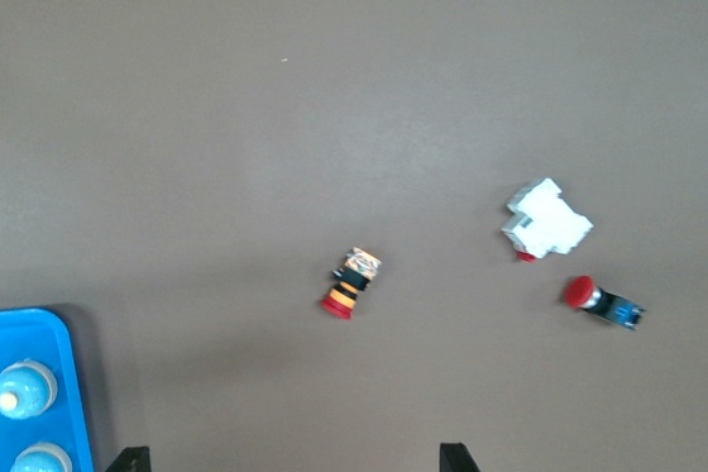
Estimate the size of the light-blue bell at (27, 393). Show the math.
Actual span ≈ 6.2 cm
Opposite edges: (4, 370), (44, 410)
Span in pixels = √((44 − 4)² + (410 − 370)²) = 57 px
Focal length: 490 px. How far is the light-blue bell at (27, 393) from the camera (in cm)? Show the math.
Distance from the camera = focal length × actual span ÷ span in pixels = 490 × 6.2 ÷ 57 = 53.3 cm
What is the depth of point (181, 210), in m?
0.546
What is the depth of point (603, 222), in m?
0.555
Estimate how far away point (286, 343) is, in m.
0.570
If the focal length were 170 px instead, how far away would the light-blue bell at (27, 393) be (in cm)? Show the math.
Distance from the camera = focal length × actual span ÷ span in pixels = 170 × 6.2 ÷ 57 = 18.5 cm
